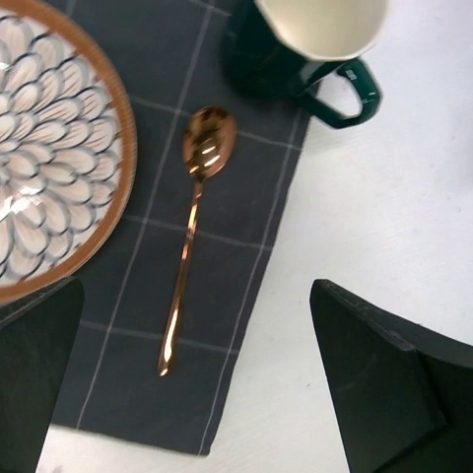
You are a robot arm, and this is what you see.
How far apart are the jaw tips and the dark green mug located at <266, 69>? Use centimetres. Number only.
17

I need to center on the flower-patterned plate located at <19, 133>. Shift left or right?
left

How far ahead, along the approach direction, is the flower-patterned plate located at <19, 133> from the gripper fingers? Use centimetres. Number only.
15

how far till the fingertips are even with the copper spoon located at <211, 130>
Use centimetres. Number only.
17

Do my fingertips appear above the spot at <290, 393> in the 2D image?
yes

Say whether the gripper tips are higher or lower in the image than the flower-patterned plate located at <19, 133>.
lower

